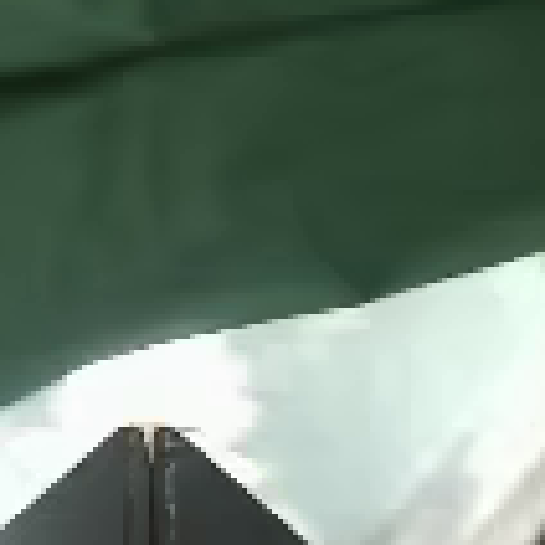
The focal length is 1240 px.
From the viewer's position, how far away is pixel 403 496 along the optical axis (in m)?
0.545

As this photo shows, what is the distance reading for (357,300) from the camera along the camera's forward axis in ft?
1.608

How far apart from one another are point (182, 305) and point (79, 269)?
0.050 meters

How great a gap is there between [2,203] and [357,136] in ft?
0.535

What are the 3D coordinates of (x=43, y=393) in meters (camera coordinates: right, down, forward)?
(-0.069, 0.037, 0.370)

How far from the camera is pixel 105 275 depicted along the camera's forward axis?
0.384m

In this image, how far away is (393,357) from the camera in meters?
0.525

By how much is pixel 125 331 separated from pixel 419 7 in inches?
6.88

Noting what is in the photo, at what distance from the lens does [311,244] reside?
46.4 centimetres

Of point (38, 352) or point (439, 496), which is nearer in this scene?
point (38, 352)

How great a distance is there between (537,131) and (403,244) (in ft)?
0.213

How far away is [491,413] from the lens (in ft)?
1.970

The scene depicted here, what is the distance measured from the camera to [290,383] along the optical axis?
0.470 metres

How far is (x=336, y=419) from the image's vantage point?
0.498 metres

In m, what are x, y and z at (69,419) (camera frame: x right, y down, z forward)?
(-0.063, 0.046, 0.379)

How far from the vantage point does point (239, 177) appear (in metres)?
0.429

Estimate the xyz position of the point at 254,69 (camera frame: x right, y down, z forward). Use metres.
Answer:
(-0.006, -0.070, 0.430)

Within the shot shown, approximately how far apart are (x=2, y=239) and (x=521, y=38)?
0.749ft

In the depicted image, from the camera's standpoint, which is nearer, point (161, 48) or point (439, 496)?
point (161, 48)

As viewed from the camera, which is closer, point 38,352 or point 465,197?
point 38,352
